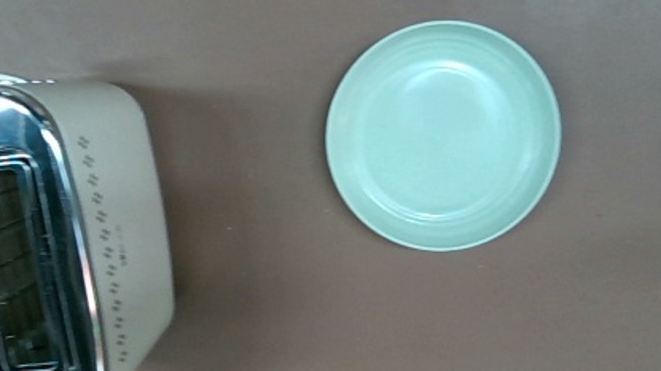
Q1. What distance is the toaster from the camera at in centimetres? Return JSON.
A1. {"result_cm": 41.1}

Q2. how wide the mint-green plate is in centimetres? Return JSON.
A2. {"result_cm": 20.0}

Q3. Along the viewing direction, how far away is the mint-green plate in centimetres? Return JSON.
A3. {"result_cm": 54.4}

